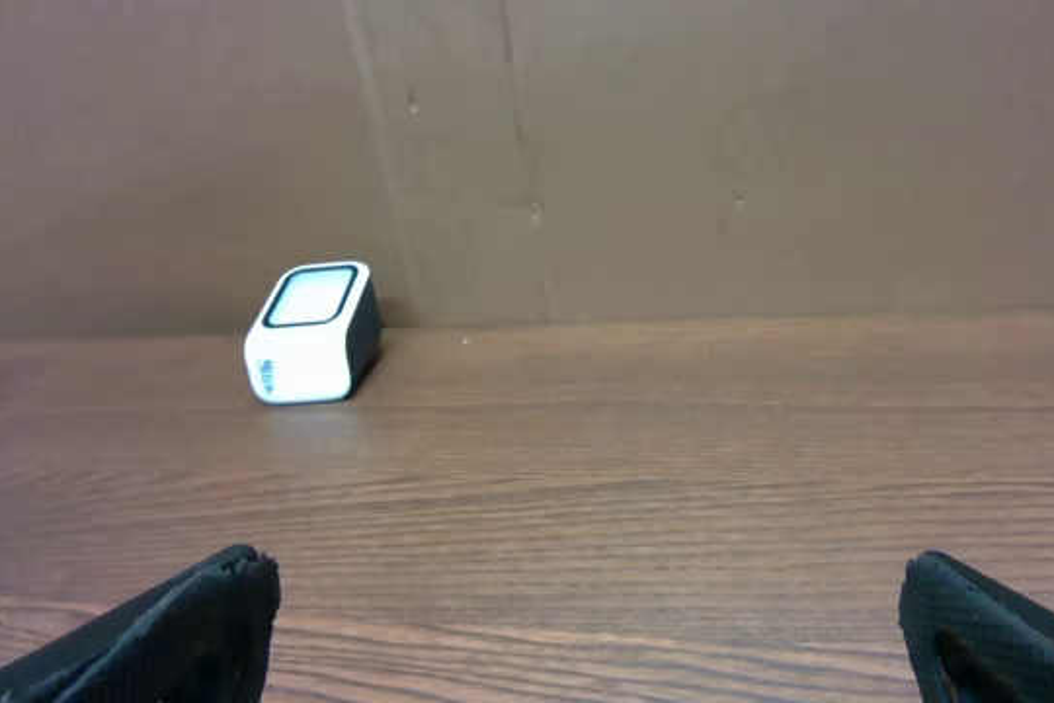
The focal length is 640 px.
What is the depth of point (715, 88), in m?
0.543
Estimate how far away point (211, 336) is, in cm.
72.8
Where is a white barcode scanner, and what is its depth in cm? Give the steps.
Location: (315, 338)
Edges: (247, 337), (379, 328)
Size in the image = sqrt((379 - 247)**2 + (337 - 328)**2) = 132 px
True size ~ 11.2 cm
Distance from the camera = focal length * true size / size in the image = 640 * 11.2 / 132 = 54.3 cm
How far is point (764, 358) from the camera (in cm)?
54.6
